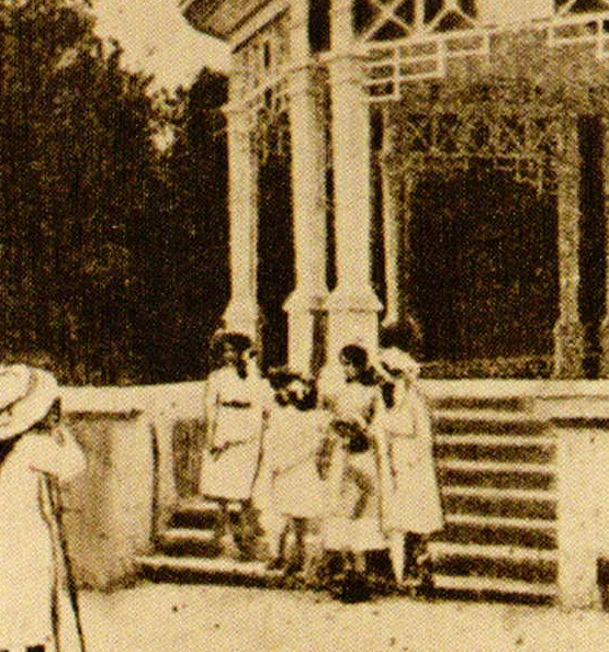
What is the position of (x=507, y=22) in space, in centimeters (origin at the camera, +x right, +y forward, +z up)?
(100, 783, 150)

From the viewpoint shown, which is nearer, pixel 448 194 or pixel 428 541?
pixel 428 541

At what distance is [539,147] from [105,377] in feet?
18.3

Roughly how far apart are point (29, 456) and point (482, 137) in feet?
23.7

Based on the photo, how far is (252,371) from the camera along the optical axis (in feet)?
26.3

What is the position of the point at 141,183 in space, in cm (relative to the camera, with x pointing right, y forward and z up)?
(-76, 735, 66)

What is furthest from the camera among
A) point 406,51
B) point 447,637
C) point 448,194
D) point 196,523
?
point 448,194

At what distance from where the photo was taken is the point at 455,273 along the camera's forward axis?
39.4 feet

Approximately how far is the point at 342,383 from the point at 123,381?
1.08 metres

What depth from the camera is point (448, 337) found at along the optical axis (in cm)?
1208

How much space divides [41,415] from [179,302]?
8.10 feet

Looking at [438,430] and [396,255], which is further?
[396,255]

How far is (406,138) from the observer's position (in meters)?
11.9

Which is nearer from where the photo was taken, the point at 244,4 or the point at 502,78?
the point at 244,4

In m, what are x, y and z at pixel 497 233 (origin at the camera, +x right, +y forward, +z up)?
(1.47, 12.07, 0.70)

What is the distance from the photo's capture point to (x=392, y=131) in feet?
37.7

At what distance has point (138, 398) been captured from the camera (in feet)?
24.8

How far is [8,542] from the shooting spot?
576cm

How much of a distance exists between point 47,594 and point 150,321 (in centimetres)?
227

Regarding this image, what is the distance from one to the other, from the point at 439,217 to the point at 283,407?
445 cm

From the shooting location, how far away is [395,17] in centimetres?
817

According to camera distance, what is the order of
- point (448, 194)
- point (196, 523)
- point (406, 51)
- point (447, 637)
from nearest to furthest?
point (447, 637)
point (196, 523)
point (406, 51)
point (448, 194)

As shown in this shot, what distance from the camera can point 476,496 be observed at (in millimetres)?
7708
